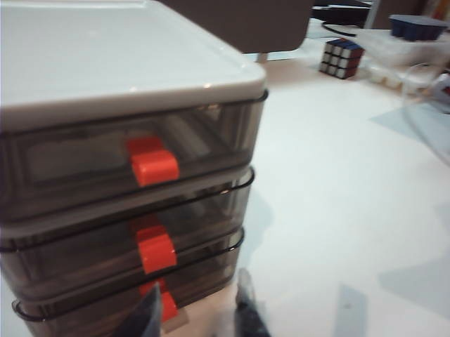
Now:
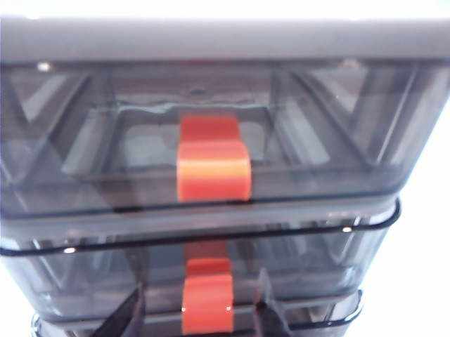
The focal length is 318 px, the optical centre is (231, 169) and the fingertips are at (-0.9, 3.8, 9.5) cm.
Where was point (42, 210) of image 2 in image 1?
[44, 210]
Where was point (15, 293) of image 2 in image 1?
out of view
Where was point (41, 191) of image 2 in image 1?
[44, 197]
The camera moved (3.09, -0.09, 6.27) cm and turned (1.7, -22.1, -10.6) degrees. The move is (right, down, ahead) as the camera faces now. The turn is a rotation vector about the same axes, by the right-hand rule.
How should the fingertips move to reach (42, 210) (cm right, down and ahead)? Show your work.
Same point in image 1: (44, 210)
Lens distortion: small
Corrected for the turn = (44, 210) rotated by (-1.7, 22.1, 10.6) degrees = (179, 193)
Disparity in x = 179 − 42 = 137 px
Pixels from centre = 179 − 231 = -52 px
Depth = (focal length × move right − pixels from centre × move ahead) ÷ disparity = (318 × 3.09 − (-52) × 6.27) ÷ 137 = (982.62 − (-326.04)) ÷ 137 = 1308.66 ÷ 137 = 9.6 cm
Right of the camera = (x − centre x) × depth ÷ focal length = (42 − 231) × 9.6 ÷ 318 = -5.7 cm
Down from the camera = (y − centre y) × depth ÷ focal length = (210 − 169) × 9.6 ÷ 318 = 1.2 cm
From the fingertips = (right, down, depth) − fingertips = (-5.7, 1.2, 9.6) − (-0.9, 3.8, 9.5) = (-4.8, -2.6, 0.1) cm
If I closed now, would that point be between the fingertips? no
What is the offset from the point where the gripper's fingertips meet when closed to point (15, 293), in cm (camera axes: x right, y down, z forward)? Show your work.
Same point in image 1: out of view, so can't triangulate
Depth ≈ 18.7 cm
Right of the camera = (x − centre x) × depth ÷ focal length = (15 − 231) × 18.7 ÷ 318 = -12.7 cm
Down from the camera = (y − centre y) × depth ÷ focal length = (293 − 169) × 18.7 ÷ 318 = 7.3 cm
From the fingertips = (right, down, depth) − fingertips = (-12.7, 7.3, 18.7) − (-0.9, 3.8, 9.5) = (-11.8, 3.5, 9.2) cm
If I closed now, would that point be between the fingertips? no
